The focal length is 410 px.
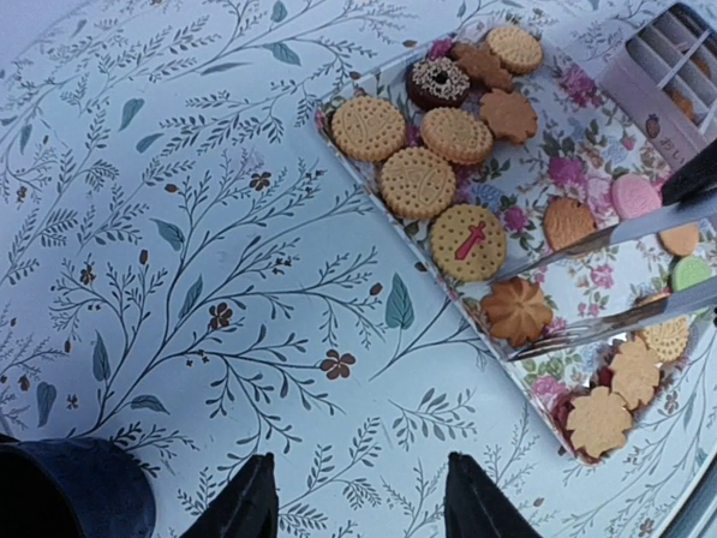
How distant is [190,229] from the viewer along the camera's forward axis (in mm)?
249

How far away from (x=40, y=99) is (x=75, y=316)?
0.223m

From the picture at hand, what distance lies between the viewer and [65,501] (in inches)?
5.06

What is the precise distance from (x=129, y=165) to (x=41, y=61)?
0.208 m

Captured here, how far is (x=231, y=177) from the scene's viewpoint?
0.259 meters

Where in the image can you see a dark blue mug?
(52,501)

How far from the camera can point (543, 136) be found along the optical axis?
267 millimetres

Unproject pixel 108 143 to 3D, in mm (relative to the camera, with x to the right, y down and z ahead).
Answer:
(-193, -97, 266)

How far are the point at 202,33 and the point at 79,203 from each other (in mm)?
175

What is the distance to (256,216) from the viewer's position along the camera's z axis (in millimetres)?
252

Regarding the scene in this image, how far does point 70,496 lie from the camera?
13.1 cm

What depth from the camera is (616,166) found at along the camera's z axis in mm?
263

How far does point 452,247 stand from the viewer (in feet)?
0.781

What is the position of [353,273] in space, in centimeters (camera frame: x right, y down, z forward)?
(-0.3, 0.2, 24.4)

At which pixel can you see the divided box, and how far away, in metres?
(688,70), 0.248 metres

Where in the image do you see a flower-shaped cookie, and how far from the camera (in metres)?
(515,309), 0.226 metres

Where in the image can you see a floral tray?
[580,177]

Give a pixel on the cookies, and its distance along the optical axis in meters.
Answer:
[419,183], 0.244 meters

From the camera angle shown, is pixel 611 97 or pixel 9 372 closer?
pixel 9 372

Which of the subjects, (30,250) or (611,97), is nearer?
(30,250)

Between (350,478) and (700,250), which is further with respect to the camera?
(700,250)

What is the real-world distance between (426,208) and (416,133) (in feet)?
0.200
